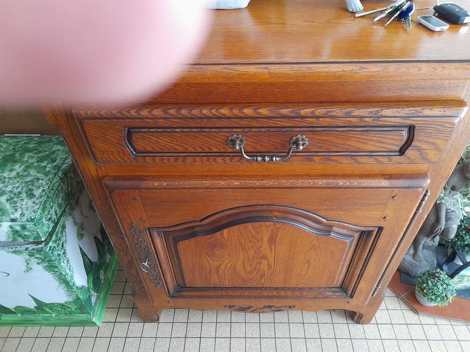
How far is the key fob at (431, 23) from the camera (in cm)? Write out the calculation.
Endpoints: (419, 15), (444, 30)
Actual size ≈ 5.4 cm
Apparent size = √((444 − 419)² + (30 − 15)²) = 29 px
Focal length ≈ 340 px
Distance = focal length × actual size / apparent size = 340 × 5.4 / 29 = 63.3 cm
